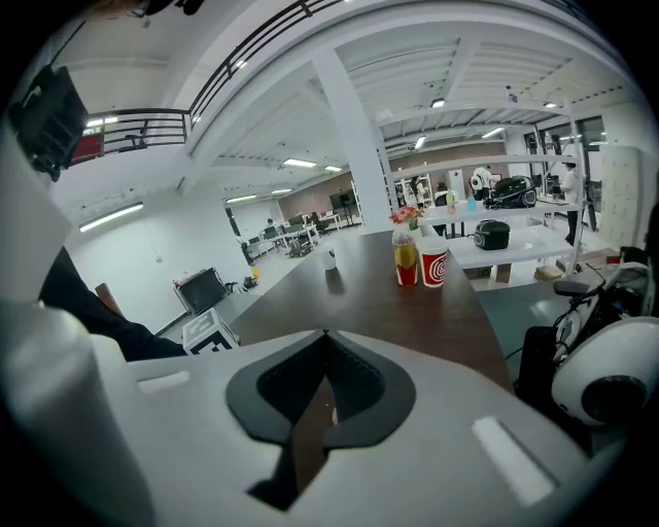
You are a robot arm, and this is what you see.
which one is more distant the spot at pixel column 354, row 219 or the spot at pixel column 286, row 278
spot at pixel column 354, row 219
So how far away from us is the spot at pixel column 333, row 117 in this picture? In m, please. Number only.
1.89
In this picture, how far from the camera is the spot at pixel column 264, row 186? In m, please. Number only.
5.01
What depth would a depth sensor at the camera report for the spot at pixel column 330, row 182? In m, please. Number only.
5.66
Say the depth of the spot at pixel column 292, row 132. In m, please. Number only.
2.36
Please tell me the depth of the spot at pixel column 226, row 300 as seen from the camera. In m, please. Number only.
2.70
